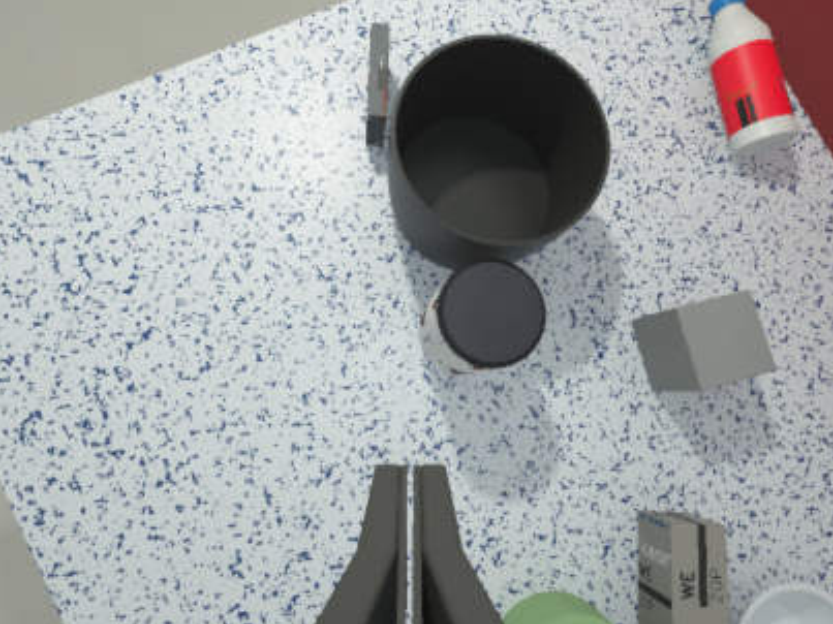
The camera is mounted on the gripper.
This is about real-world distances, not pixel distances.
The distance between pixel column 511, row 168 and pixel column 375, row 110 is 0.13 m.
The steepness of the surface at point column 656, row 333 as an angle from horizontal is 90 deg.
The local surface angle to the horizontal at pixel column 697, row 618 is 0 deg.
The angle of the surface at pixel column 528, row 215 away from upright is 90 deg.
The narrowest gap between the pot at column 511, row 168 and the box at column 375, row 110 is 0.01 m.
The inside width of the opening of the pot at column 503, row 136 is 0.15 m.
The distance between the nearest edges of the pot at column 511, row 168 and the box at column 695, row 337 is 0.10 m.
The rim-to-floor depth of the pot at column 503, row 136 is 0.10 m.
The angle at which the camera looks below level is 79 deg.
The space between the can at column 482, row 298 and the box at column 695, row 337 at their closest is 0.12 m.
